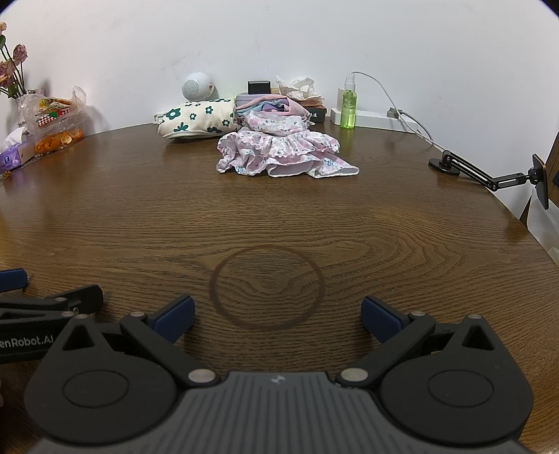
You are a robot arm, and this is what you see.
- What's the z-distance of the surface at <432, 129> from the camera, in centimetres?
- 61.2 centimetres
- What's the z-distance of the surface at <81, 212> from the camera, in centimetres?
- 25.5 centimetres
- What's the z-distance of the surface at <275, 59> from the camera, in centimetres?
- 55.1 centimetres
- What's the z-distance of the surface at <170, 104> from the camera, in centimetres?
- 62.4 centimetres
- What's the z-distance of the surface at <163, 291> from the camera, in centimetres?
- 16.7 centimetres
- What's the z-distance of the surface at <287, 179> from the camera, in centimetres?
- 30.7 centimetres
